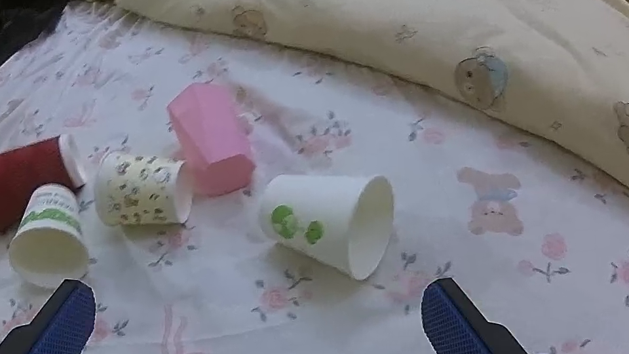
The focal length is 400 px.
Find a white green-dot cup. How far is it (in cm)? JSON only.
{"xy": [333, 219], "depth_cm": 24.7}
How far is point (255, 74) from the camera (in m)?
0.451
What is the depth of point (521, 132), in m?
0.300
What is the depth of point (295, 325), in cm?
26.7
